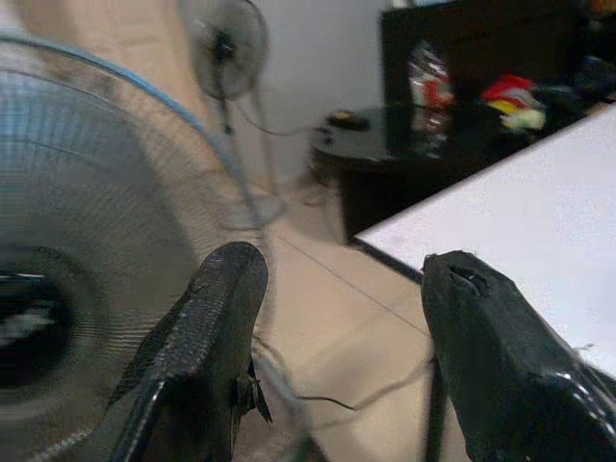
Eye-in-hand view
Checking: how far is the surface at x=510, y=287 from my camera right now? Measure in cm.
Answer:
It's roughly 7.1cm from the lens.
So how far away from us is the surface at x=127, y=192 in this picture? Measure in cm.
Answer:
It's 28.7cm away.
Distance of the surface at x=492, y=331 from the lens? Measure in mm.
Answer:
About 65mm.
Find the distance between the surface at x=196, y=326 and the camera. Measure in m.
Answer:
Maybe 0.063m.
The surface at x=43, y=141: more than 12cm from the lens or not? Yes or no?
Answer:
yes
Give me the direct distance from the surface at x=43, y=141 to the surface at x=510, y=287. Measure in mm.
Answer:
298mm
